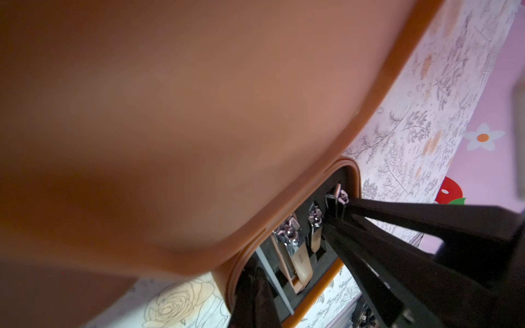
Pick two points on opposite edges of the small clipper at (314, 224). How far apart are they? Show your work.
Real size ≈ 3.2 cm
Endpoints: (313, 251), (316, 202)
Size in the image = sqrt((316 - 313)^2 + (251 - 202)^2) = 49 px
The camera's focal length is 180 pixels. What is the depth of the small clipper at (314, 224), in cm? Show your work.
Distance from the camera = focal length * real size / size in the image = 180 * 3.2 / 49 = 11.8 cm
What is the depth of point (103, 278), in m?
0.06
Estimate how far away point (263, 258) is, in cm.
9.6
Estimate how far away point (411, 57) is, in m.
0.15
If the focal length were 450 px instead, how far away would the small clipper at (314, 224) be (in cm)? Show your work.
Distance from the camera = focal length * real size / size in the image = 450 * 3.2 / 49 = 29.4 cm
